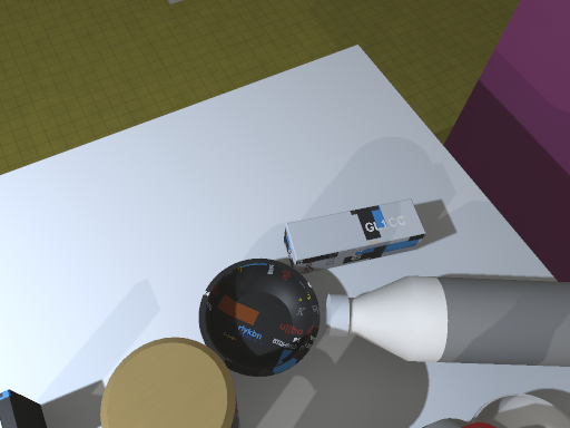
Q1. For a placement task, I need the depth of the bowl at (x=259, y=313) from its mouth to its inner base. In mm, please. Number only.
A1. 24

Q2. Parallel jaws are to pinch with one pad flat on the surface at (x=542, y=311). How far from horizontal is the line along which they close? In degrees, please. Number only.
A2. 86

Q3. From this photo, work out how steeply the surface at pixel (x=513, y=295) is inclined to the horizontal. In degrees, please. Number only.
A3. 17

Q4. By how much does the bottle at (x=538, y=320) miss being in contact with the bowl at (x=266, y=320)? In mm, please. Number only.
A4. 6

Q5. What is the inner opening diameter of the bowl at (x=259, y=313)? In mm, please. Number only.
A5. 79

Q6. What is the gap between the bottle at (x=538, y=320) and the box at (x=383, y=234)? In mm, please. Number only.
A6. 32

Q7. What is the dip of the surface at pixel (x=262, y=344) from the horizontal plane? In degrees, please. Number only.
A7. 0

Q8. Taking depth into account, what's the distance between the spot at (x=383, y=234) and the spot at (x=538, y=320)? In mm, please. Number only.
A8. 124

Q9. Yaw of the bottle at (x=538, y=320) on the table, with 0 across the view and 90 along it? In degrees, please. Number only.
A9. 1

